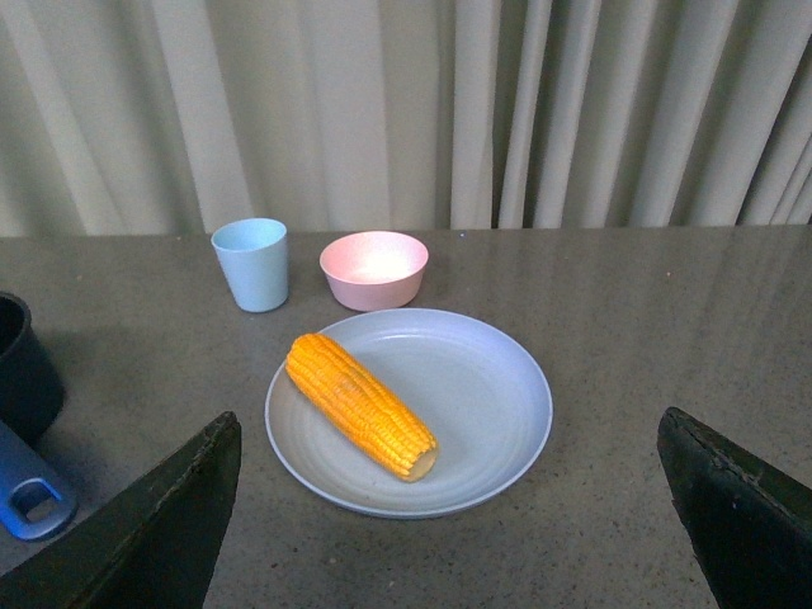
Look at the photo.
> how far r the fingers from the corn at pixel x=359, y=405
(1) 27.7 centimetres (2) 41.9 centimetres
(1)
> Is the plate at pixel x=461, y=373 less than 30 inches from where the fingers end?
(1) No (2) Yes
(2)
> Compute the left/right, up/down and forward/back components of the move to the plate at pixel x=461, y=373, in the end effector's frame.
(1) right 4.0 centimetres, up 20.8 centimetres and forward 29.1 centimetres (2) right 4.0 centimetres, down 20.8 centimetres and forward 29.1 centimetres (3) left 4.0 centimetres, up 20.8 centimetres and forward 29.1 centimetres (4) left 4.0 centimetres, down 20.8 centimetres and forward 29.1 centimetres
(2)
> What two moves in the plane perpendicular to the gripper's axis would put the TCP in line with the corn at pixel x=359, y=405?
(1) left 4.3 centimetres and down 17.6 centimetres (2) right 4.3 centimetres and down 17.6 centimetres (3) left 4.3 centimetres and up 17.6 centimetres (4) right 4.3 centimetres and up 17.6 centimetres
(1)
